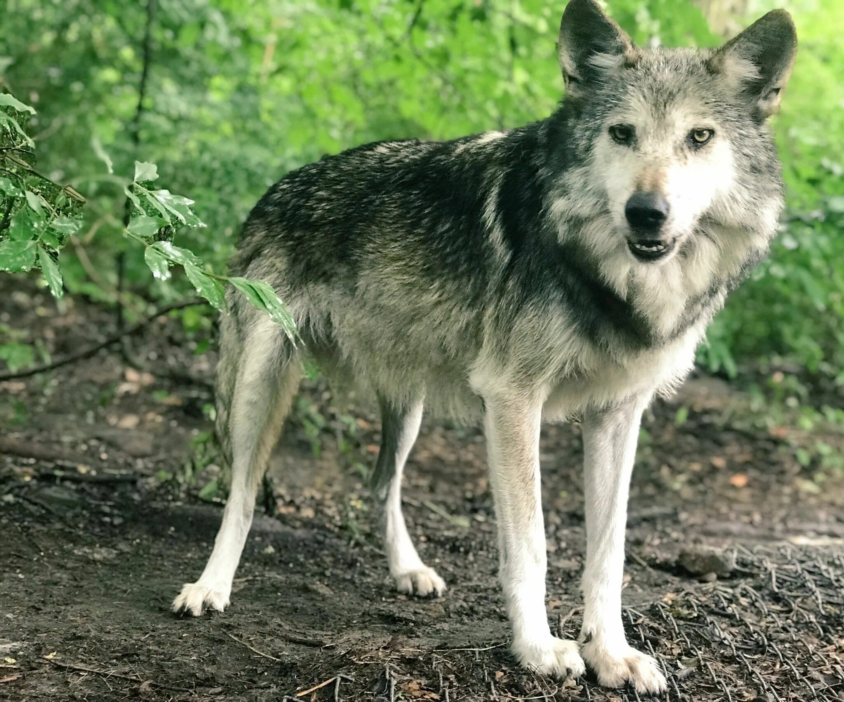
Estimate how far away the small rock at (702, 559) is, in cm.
403.1
